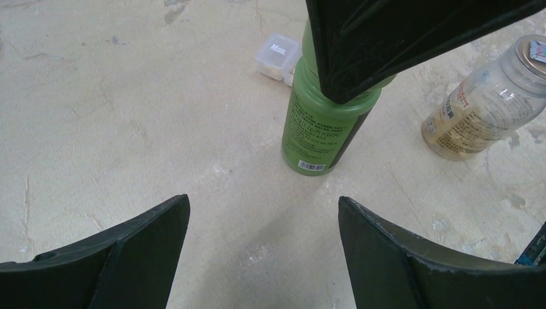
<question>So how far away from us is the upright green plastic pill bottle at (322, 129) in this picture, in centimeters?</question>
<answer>From where the picture was taken, the upright green plastic pill bottle at (322, 129) is about 16.1 cm away.</answer>
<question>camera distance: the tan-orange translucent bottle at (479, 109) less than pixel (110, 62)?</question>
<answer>yes</answer>
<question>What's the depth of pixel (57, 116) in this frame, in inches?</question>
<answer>Seen from the camera, pixel (57, 116) lies at a depth of 9.0 in.</answer>
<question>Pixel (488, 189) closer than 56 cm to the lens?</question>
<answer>yes</answer>
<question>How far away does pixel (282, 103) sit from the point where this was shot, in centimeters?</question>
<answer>Pixel (282, 103) sits 25.2 cm from the camera.</answer>
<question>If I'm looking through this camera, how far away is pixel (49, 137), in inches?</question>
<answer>The z-distance from the camera to pixel (49, 137) is 8.7 in.</answer>
